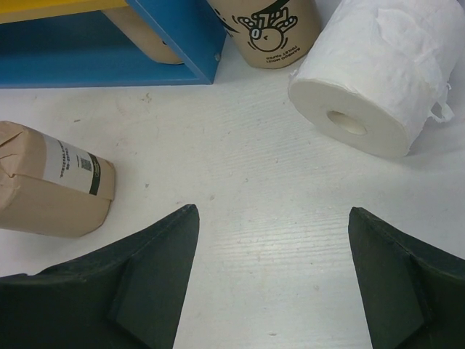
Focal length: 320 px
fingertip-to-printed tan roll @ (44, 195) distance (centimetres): 29
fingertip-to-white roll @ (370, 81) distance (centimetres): 12
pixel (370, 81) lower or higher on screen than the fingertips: higher
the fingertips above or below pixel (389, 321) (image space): above
